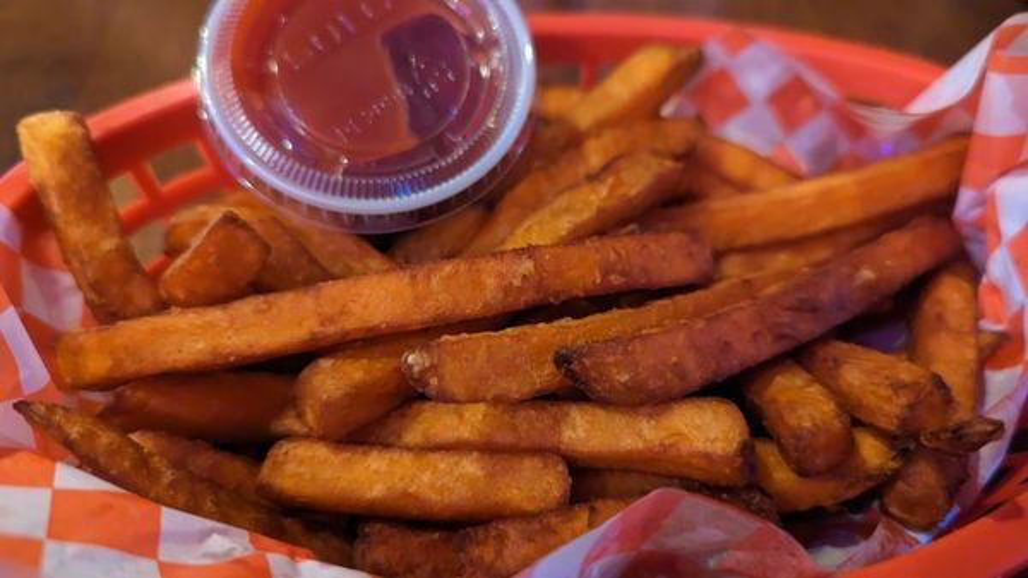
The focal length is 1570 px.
Q1. Work out how far the french fry at pixel [376, 306] is from the camera's viewpoint. No need to be exact.
A1. Estimated at 290mm.

Q2. Taking depth into account, what's the distance between the point at [862, 443] and the french fry at pixel [376, 306]? No need to be exact.
A2. Roughly 95mm.

Q3. Which of the point at [734, 429] and the point at [451, 170] is at the front, depth-wise?
A3. The point at [734, 429] is closest.

